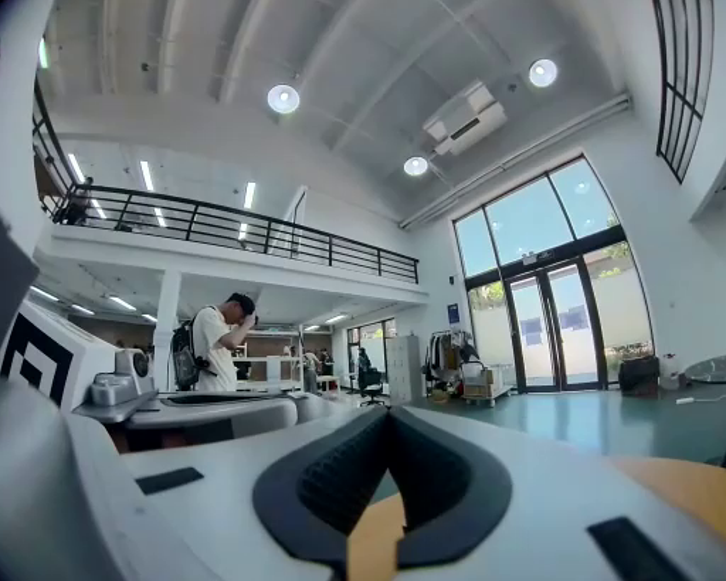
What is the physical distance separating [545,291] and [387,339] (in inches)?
137.04

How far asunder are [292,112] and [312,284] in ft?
10.939

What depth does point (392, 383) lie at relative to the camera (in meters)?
4.654

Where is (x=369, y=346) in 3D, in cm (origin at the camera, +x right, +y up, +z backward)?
(16.4, -160.2, -602.6)

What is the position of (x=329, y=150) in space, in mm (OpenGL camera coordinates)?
(-789, 3051, -4317)

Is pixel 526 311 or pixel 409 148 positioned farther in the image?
pixel 409 148

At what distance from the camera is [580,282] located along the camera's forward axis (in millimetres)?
2346

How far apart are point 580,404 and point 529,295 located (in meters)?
1.950

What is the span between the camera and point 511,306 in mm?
3293

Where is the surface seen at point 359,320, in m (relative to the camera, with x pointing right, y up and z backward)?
(-0.115, -0.905, -6.365)

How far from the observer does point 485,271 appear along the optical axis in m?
3.783

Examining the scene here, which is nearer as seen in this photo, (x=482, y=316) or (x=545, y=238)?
(x=545, y=238)

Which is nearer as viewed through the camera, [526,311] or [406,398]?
[526,311]

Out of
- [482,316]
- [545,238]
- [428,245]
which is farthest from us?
[428,245]

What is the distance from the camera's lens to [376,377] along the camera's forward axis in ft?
16.325

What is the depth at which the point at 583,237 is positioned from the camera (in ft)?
7.565

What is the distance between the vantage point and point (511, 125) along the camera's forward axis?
2959 mm

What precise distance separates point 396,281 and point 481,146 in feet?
10.875

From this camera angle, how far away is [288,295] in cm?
385.9

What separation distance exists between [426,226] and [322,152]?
9.528 ft

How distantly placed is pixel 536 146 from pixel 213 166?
20.756ft

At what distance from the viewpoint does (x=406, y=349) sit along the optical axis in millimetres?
4503

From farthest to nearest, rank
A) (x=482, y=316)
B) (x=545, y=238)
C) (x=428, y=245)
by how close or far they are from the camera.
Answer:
(x=428, y=245) → (x=482, y=316) → (x=545, y=238)
